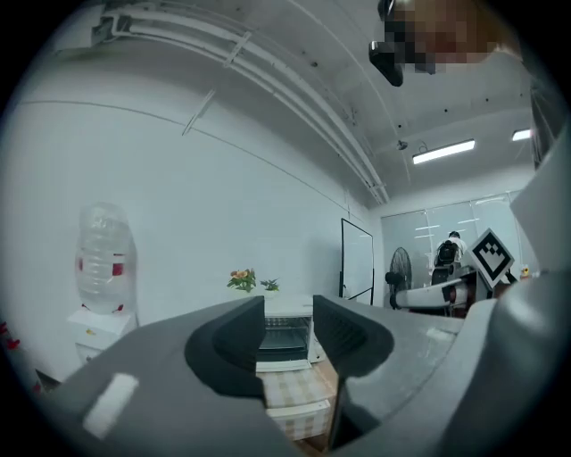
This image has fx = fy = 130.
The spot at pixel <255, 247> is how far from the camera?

Approx. 103.5 cm.

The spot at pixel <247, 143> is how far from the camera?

Approx. 111.4 cm.

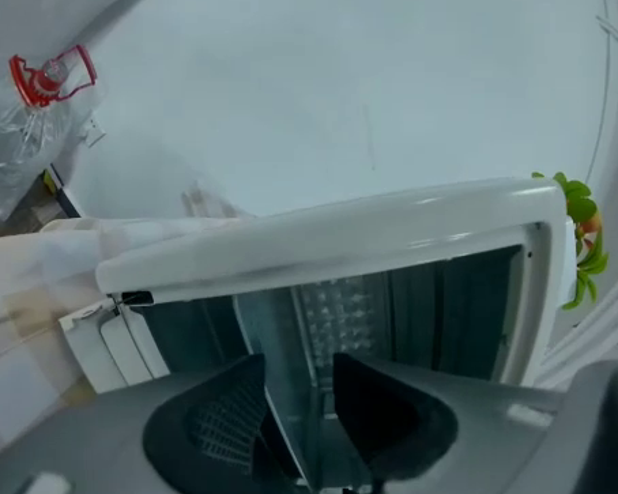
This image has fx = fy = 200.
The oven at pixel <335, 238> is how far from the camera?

Approx. 7.0 cm.

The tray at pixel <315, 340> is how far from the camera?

Approx. 35.6 cm.

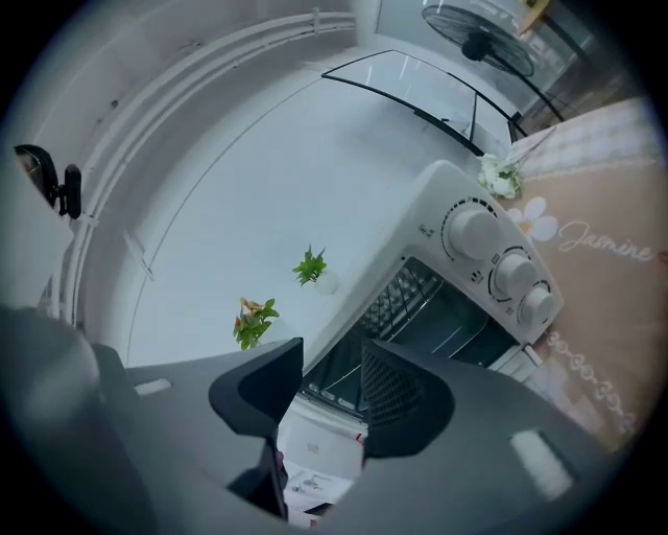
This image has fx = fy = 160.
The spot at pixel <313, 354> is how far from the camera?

Approx. 17.9 cm.

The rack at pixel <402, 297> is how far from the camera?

Approx. 39.4 cm.

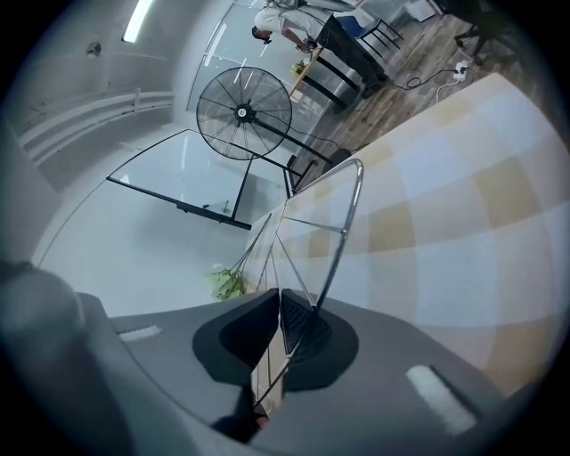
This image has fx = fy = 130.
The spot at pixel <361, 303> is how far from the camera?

Approx. 7.7 cm.

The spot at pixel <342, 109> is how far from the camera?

Approx. 148.3 cm.

